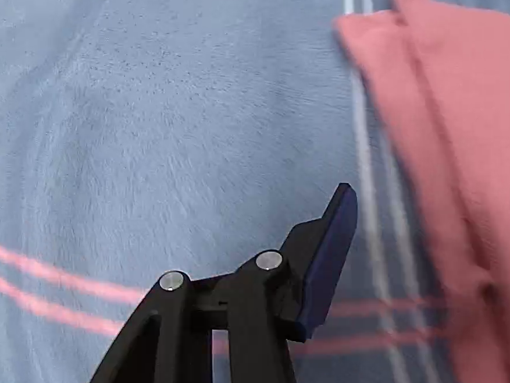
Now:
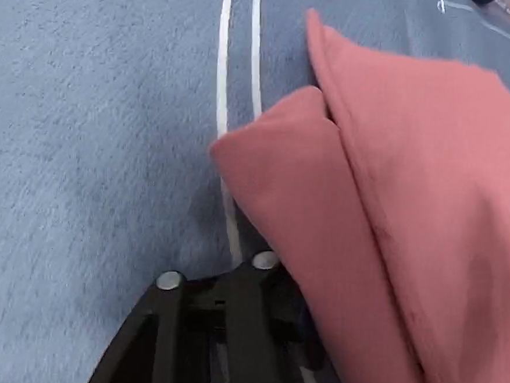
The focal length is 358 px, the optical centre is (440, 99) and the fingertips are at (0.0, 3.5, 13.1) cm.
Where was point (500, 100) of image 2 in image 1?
out of view
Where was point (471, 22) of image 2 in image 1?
out of view
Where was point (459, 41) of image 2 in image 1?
[500, 6]
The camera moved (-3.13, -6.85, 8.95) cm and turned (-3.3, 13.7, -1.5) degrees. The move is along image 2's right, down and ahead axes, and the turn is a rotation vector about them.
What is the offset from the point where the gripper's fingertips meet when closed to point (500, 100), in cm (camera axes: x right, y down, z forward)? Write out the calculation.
Same point in image 1: out of view, so can't triangulate
Depth by eye ~ 21.2 cm
Right of the camera = (x - centre x) * depth / focal length = (500 - 440) * 21.2 / 358 = 3.6 cm
Down from the camera = (y - centre y) * depth / focal length = (100 - 99) * 21.2 / 358 = 0.1 cm
From the fingertips = (right, down, depth) - fingertips = (3.6, 0.1, 21.2) - (0.0, 3.5, 13.1) = (3.6, -3.4, 8.1) cm
Between the fingers? no
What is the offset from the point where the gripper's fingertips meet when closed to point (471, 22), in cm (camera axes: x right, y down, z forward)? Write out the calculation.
Same point in image 1: out of view, so can't triangulate
Depth by eye ~ 26.5 cm
Right of the camera = (x - centre x) * depth / focal length = (471 - 440) * 26.5 / 358 = 2.3 cm
Down from the camera = (y - centre y) * depth / focal length = (22 - 99) * 26.5 / 358 = -5.7 cm
From the fingertips = (right, down, depth) - fingertips = (2.3, -5.7, 26.5) - (0.0, 3.5, 13.1) = (2.3, -9.2, 13.4) cm
Between the fingers? no
